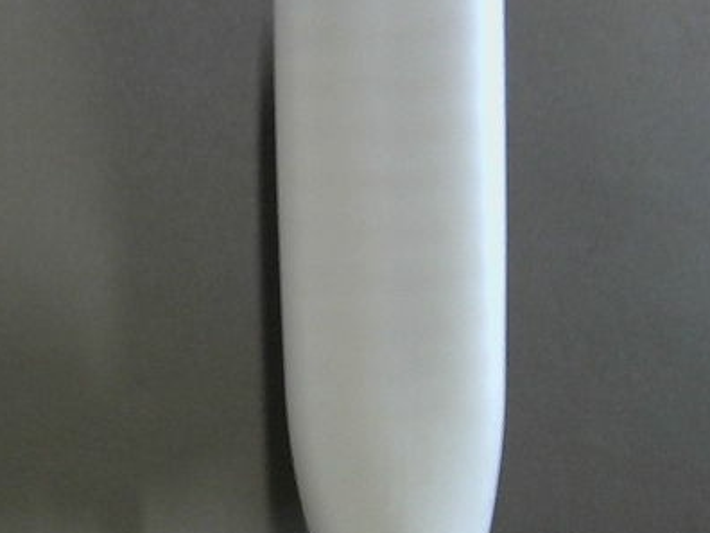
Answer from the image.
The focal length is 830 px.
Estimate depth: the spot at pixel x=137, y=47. 8 inches
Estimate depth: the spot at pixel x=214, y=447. 8 inches
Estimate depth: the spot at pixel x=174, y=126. 8 inches
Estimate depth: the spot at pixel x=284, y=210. 6 inches
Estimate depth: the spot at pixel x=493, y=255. 6 inches
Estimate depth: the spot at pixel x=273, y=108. 8 inches
